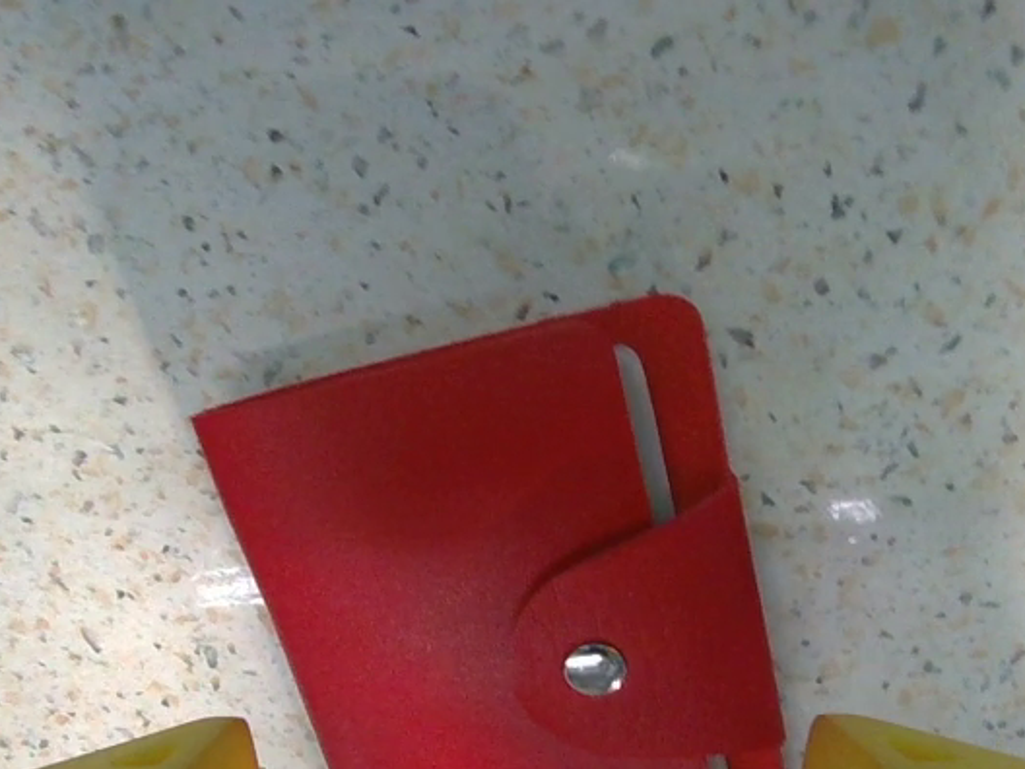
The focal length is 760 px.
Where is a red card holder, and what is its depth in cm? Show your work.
Pixel: (439, 509)
Edge pixels: (304, 692), (754, 580)
Size in pixels = sqrt((754 - 304)**2 + (692 - 580)**2) = 464 px
Actual size ~ 8.0 cm
Depth = focal length * actual size / size in pixels = 760 * 8.0 / 464 = 13.1 cm
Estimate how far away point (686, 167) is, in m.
0.11
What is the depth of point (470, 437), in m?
0.12
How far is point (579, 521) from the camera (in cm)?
11.7
